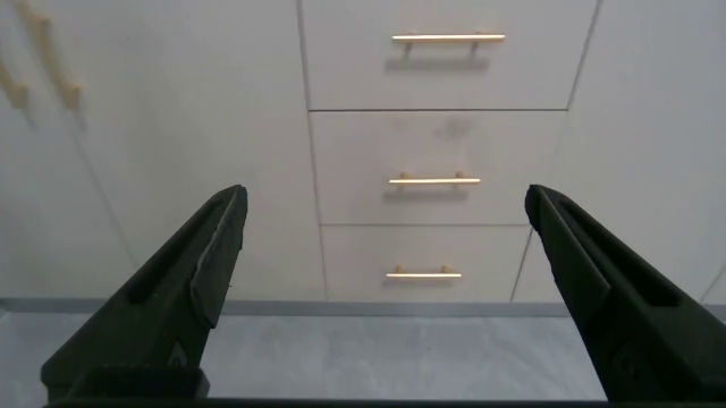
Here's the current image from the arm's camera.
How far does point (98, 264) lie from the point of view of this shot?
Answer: 79.5 centimetres
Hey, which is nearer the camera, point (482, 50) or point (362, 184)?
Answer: point (482, 50)
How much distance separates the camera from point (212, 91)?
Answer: 56.2 centimetres
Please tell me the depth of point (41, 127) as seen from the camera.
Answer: 60.9 centimetres
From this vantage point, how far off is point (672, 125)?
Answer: 57.9 centimetres
